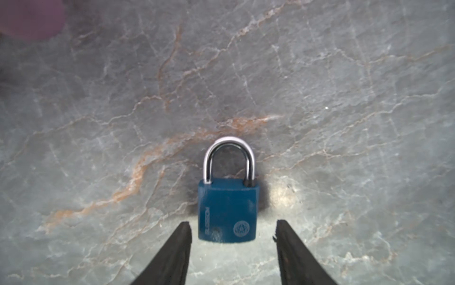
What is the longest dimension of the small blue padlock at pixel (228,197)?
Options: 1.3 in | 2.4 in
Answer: 2.4 in
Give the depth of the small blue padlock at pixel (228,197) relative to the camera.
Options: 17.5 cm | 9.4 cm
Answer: 9.4 cm
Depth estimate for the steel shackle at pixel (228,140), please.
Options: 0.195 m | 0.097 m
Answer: 0.097 m
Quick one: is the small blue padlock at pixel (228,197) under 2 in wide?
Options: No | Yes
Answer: Yes
